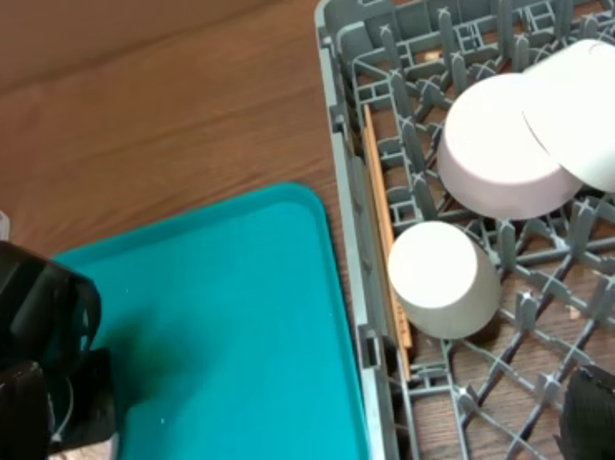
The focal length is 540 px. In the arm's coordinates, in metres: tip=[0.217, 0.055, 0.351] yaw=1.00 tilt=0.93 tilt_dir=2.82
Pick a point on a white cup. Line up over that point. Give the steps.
White cup: at (439, 269)
Going straight down, the gripper lands at: (457, 447)
Gap right in the picture: about 0.009 m (measured in the arm's xy plane; from this camera angle, the point appears left of the landing spot)
Gap up in the picture: about 0.099 m
Picture right, in the arm's axes = (cos(yaw), sin(yaw)) = (cos(1.00), sin(1.00)) = (0.540, 0.841)
Picture up, in the arm's axes = (-sin(yaw), cos(yaw)) = (-0.841, 0.540)
Move = gap right * picture right + gap up * picture up = 0.009 * (0.540, 0.841) + 0.099 * (-0.841, 0.540) = (-0.078, 0.061) m
New position = tip + move = (0.217, 0.055) + (-0.078, 0.061) = (0.139, 0.116) m
Length of the move = sqrt((-0.078)^2 + 0.061^2) = 0.099 m
Lined up before moving (within 0.02 m)? 0.099 >= 0.02, so no
